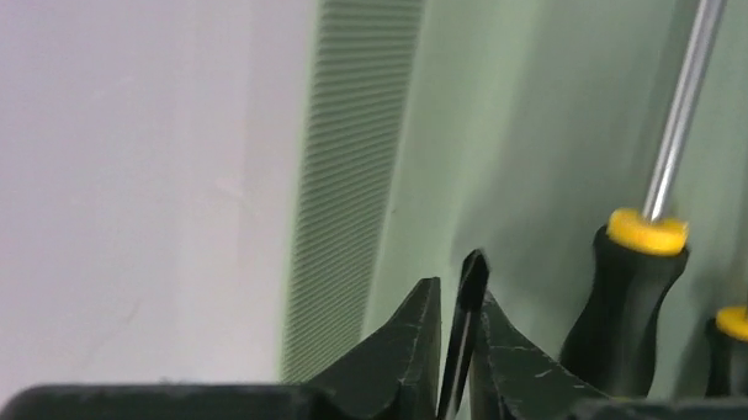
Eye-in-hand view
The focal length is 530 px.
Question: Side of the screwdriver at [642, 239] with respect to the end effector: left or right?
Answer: right

